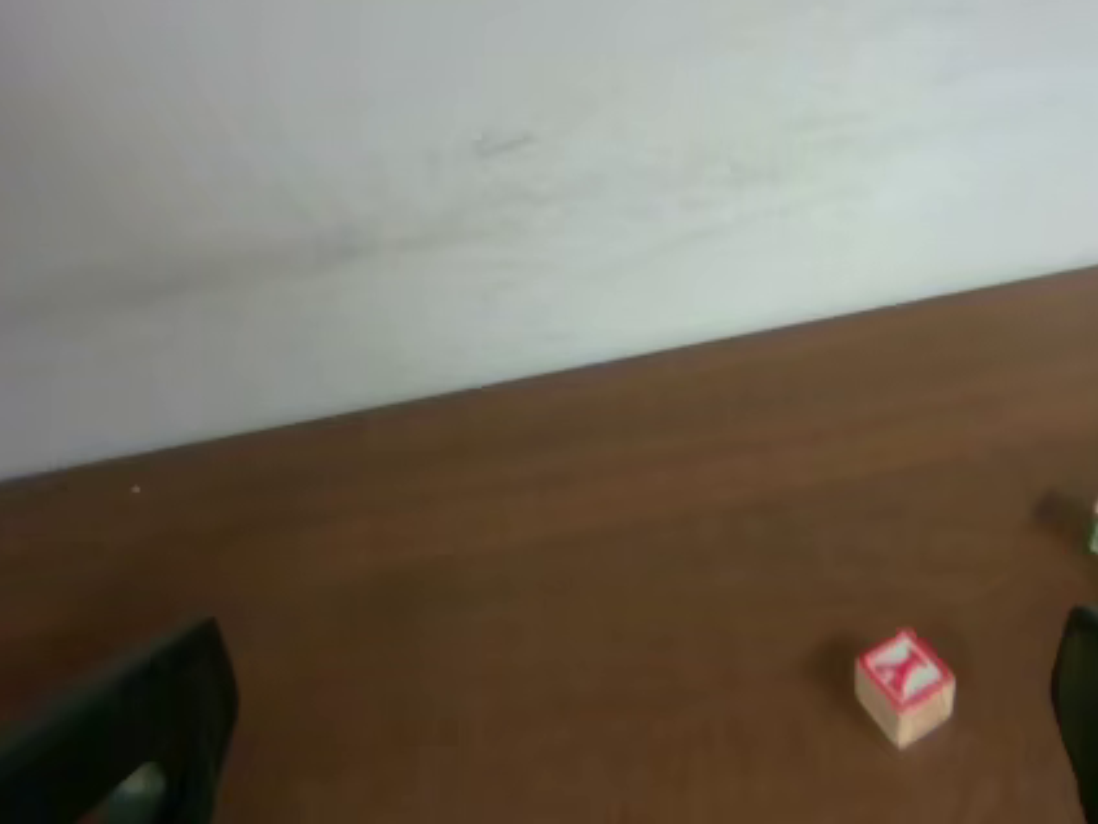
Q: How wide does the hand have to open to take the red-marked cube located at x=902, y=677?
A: The red-marked cube located at x=902, y=677: about 3.9 centimetres.
